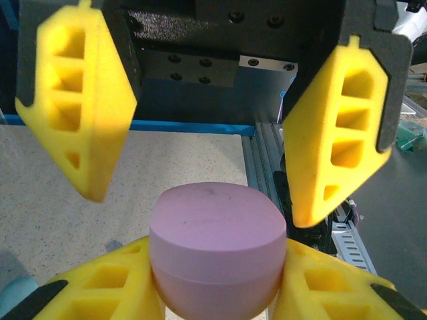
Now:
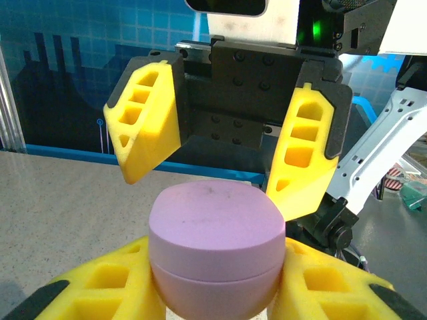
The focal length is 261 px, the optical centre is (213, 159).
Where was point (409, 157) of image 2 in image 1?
[406, 97]
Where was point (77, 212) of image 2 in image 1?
[64, 179]
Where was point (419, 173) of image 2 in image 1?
[414, 113]
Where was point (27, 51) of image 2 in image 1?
out of view
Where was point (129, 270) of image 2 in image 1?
on the gripper
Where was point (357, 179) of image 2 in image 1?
hidden
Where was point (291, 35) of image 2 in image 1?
out of view
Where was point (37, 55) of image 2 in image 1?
out of view
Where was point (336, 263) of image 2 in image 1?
on the gripper
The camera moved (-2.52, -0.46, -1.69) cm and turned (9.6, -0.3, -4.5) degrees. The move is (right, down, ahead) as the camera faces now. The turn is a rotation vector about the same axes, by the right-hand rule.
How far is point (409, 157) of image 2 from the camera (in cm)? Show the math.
Match in image 1: (406, 97)
Lens distortion: small
Without the rotation = (406, 97) rotated by (-9.6, 0.3, 4.5) degrees = (407, 157)
Shift in x = 407 - 409 = -2 px, too small to triangulate
Depth by eye ≈ 97.9 cm
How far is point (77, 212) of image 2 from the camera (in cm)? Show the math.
Match in image 1: (64, 179)
Lens distortion: small
Without the rotation = (64, 179) rotated by (-9.6, 0.3, 4.5) degrees = (59, 212)
Shift in x = 59 - 77 = -18 px
Pixels from centre = 59 - 213 = -154 px
Depth = (focal length · move right - pixels from centre · move ahead) / shift = (261 · (-2.52) - (-154) · (-1.69)) / (-18) = (-657.72 - 260.26) / (-18) = -917.98 / (-18) = 51.0 cm
